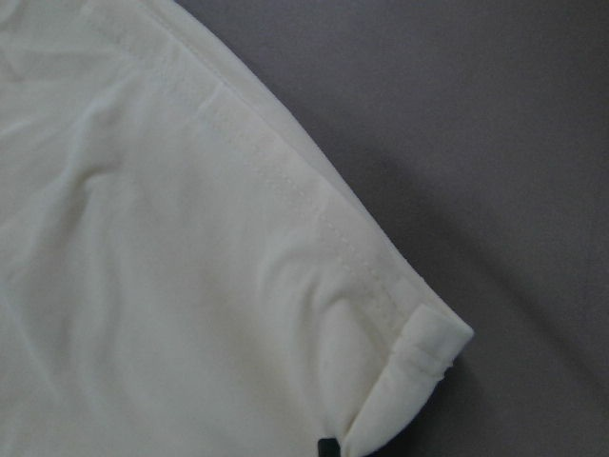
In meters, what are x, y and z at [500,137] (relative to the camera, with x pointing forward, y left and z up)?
(0.183, -0.081, 0.037)

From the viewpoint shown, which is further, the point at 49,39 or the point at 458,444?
the point at 49,39

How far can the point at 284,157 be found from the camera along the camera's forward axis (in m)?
0.188

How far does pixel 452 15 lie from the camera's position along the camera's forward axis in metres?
0.188

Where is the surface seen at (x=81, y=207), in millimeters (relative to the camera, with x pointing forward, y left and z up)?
(211, 108, 10)

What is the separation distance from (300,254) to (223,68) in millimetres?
96

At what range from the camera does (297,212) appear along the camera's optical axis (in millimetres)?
184

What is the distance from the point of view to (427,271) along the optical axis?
0.187 m

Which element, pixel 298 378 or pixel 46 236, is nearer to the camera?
pixel 298 378

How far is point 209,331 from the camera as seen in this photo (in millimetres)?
195

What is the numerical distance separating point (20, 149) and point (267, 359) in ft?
0.524

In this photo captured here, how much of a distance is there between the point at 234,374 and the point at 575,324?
14.1cm

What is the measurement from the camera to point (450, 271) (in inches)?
7.28

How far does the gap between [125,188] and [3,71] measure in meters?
0.092

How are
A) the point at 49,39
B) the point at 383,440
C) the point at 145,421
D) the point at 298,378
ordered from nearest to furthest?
1. the point at 383,440
2. the point at 298,378
3. the point at 145,421
4. the point at 49,39

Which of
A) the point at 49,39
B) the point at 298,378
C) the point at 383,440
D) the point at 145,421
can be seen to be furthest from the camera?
the point at 49,39

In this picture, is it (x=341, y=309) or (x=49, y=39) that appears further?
(x=49, y=39)

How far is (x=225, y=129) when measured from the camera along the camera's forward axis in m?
0.203

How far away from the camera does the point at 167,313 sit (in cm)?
20.1

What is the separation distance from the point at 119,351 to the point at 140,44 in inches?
5.77

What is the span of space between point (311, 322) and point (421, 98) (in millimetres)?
105

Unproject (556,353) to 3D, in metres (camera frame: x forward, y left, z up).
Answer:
(0.177, -0.101, -0.051)

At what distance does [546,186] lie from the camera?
17.9 centimetres
